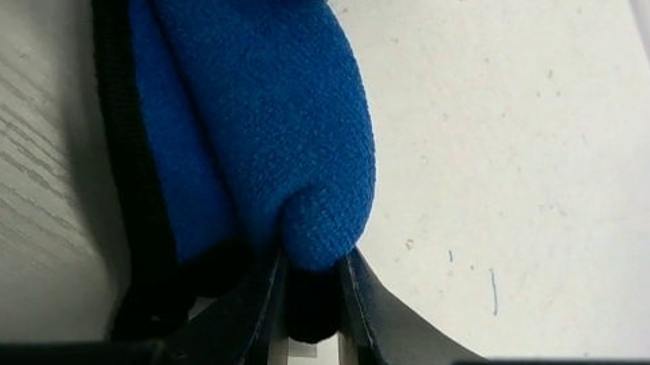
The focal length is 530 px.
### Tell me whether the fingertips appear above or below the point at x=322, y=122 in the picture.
The fingertips appear below the point at x=322, y=122 in the picture.

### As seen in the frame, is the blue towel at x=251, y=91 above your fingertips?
Yes.

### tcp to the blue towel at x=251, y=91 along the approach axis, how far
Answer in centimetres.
About 1.8 centimetres.

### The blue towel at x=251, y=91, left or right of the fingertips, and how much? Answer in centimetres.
It's 1.5 centimetres to the left.

